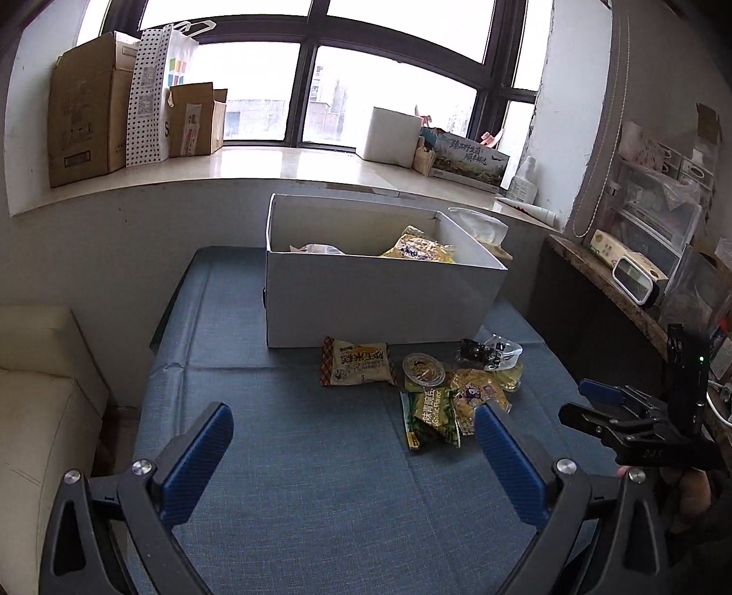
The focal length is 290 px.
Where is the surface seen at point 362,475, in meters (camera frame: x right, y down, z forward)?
(-0.002, 0.151, 0.216)

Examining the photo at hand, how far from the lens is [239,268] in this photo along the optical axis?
0.45 m

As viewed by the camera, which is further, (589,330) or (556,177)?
(589,330)

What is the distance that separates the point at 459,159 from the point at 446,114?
13.71 inches

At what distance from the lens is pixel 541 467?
0.209ft

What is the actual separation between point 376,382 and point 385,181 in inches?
17.67

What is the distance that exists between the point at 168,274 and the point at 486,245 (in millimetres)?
632

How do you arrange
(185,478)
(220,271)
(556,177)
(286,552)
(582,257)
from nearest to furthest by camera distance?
(185,478) < (286,552) < (220,271) < (582,257) < (556,177)

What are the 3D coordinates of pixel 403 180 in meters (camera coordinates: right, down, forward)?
(0.091, -0.282, 0.663)

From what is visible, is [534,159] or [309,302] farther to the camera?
[534,159]

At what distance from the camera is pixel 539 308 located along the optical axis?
87.8 cm

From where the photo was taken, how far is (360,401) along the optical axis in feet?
0.93

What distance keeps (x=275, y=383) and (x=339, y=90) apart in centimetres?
101.2

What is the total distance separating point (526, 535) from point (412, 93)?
1.25 metres

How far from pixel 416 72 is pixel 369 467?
1212 mm

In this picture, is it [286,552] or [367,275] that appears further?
[367,275]

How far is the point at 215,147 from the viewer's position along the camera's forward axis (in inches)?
27.23

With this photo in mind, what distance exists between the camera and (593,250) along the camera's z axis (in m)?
0.68

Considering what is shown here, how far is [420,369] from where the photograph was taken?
298mm

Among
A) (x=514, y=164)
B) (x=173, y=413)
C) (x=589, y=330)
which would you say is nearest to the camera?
(x=173, y=413)

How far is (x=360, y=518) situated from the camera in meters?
0.18

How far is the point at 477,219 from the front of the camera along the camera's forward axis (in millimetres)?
515

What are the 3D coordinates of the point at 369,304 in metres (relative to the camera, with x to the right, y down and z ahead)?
(0.004, 0.007, 0.315)
